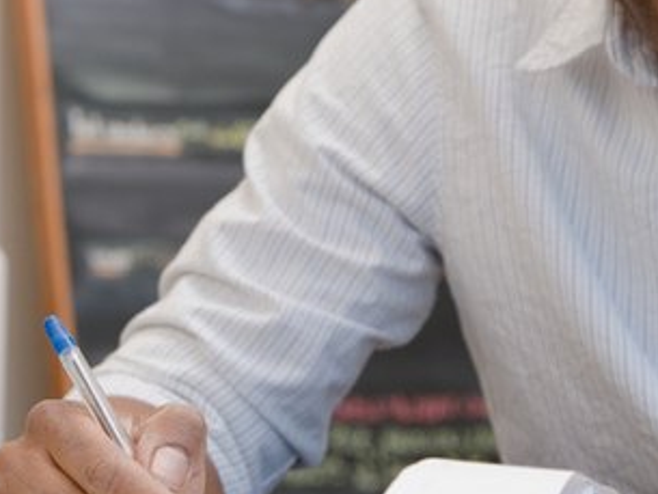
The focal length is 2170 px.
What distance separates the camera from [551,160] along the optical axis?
147cm

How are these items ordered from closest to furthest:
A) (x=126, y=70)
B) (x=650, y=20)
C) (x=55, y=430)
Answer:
(x=55, y=430) → (x=650, y=20) → (x=126, y=70)

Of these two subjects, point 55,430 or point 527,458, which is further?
point 527,458

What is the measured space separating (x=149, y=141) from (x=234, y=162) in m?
0.20

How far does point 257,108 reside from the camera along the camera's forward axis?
151 inches

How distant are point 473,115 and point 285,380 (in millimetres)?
231

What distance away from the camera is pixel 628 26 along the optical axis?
1.40 metres

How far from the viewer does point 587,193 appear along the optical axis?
4.77 feet

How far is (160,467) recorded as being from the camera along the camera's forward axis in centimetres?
102

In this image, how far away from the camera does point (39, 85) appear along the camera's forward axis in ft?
11.6

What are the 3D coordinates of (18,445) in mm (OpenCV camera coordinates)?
(-142, 91, 986)

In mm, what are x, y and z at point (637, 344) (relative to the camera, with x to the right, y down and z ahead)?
(199, 63, 1425)

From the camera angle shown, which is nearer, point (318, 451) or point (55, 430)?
point (55, 430)

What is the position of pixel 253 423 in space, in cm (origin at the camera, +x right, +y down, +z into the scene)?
(-5, 11, 140)

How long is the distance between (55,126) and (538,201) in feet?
7.14

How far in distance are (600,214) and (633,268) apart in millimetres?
43

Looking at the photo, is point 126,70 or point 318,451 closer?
point 318,451

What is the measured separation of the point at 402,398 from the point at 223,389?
8.77 ft

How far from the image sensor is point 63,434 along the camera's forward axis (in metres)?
0.95

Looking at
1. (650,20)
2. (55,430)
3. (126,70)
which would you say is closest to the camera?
(55,430)

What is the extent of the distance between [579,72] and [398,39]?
144mm

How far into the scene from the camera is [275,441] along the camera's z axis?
1.42 m

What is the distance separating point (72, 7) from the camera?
3.58m
